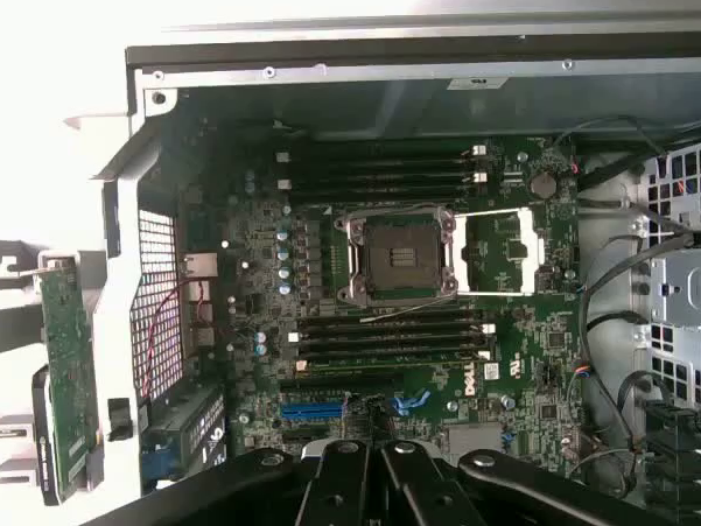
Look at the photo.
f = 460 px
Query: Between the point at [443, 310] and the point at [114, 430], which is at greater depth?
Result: the point at [443, 310]
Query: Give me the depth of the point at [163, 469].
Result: 9.5 inches
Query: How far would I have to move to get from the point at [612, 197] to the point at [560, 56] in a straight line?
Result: 8.5 inches
